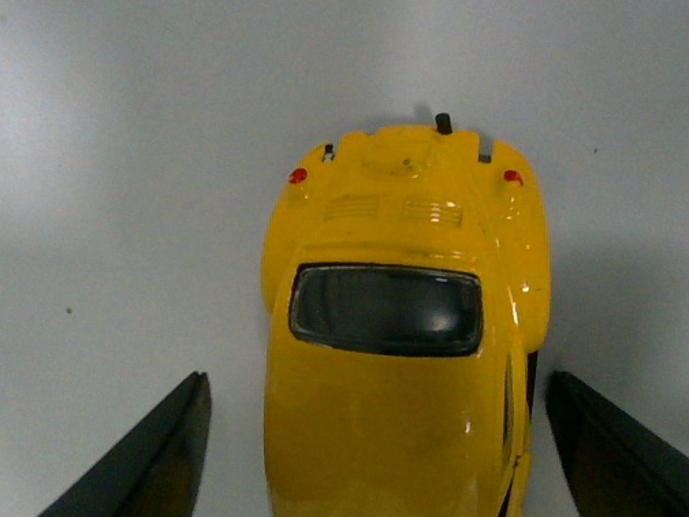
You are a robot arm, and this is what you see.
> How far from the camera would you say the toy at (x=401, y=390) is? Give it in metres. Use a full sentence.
Measured from the camera, the toy at (x=401, y=390) is 0.073m away.
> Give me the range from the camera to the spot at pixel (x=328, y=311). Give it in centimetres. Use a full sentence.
The depth of the spot at pixel (x=328, y=311) is 7.7cm.
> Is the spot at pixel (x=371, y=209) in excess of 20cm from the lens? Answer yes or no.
no
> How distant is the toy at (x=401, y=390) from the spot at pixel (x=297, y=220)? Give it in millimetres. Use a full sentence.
The segment joining the spot at pixel (x=297, y=220) and the toy at (x=401, y=390) has a length of 31mm.
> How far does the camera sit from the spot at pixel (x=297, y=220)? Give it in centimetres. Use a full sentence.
The camera is separated from the spot at pixel (x=297, y=220) by 8.6cm.
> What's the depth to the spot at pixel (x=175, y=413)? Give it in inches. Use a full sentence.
The spot at pixel (x=175, y=413) has a depth from the camera of 3.2in.
